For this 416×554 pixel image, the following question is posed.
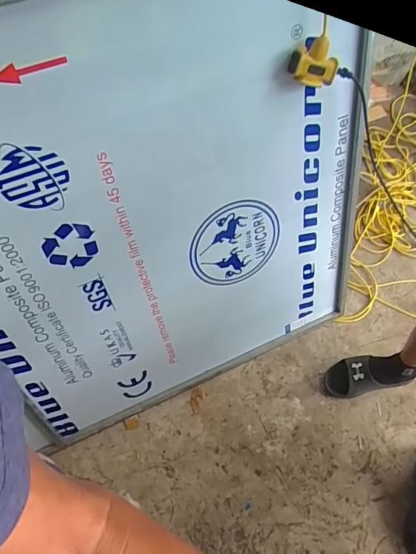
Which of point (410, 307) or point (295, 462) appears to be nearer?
point (295, 462)

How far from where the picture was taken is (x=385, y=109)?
1656 millimetres

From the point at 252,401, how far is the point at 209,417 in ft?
0.465

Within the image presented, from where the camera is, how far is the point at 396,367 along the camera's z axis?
1.227 m

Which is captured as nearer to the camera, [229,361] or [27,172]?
[27,172]

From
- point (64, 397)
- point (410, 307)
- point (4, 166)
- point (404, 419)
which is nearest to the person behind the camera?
point (4, 166)

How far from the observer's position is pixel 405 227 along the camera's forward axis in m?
1.605

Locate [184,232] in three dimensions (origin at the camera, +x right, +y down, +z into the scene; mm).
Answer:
(-53, -102, 950)

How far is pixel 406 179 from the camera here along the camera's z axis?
1.718 meters

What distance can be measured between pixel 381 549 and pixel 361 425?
12.24 inches

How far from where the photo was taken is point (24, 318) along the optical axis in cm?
91.2

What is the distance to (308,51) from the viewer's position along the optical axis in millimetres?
800

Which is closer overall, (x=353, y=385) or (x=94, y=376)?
(x=94, y=376)

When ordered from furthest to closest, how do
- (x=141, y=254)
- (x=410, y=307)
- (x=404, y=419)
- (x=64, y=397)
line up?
(x=410, y=307) → (x=404, y=419) → (x=64, y=397) → (x=141, y=254)

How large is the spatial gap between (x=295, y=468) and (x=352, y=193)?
78.6 centimetres

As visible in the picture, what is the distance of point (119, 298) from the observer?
3.246ft

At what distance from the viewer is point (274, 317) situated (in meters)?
1.275

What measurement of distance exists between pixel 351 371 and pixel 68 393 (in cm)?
82.0

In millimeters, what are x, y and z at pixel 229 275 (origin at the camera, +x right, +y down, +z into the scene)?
(56, -3, 1099)

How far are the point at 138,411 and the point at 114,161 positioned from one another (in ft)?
2.605

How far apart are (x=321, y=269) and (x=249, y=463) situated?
600 mm

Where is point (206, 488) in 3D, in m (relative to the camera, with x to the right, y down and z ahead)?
(-0.003, 0.587, 1.162)

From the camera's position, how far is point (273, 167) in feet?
3.323
